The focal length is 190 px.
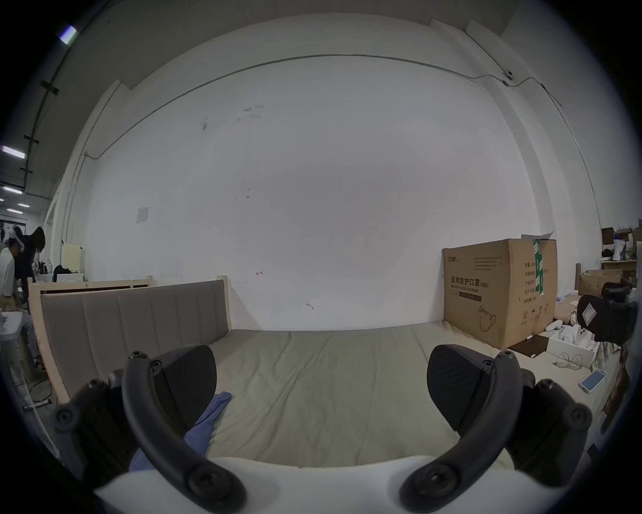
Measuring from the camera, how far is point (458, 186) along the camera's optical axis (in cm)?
113.9

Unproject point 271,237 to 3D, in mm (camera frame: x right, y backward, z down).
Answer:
(-324, -1212, -134)

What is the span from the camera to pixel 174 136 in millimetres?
1333

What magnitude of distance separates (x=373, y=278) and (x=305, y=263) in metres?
0.444

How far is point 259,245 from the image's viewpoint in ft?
3.986

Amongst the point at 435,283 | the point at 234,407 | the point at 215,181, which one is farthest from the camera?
the point at 215,181

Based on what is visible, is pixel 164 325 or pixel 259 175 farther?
pixel 259 175

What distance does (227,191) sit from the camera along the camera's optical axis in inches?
49.26

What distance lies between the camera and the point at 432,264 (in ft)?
3.728

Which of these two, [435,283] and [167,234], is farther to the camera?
[167,234]

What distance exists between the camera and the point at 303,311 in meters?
1.178

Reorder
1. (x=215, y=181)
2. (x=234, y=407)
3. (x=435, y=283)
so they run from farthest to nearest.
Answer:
1. (x=215, y=181)
2. (x=435, y=283)
3. (x=234, y=407)

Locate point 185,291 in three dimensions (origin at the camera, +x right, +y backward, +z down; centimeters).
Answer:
(-67.7, -78.4, 16.6)

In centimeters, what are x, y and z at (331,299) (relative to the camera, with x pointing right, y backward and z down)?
(6.6, -117.0, 26.1)

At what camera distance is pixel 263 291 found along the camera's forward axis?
1200mm

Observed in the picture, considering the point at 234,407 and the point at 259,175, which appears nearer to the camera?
the point at 234,407

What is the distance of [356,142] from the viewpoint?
47.42 inches

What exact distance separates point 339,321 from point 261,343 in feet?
1.627

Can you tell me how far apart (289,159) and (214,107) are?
118.5 centimetres

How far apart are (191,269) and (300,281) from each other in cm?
86.8

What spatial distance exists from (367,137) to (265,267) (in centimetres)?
118.6

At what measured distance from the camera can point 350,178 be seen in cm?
119.5

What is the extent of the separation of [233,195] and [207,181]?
316mm
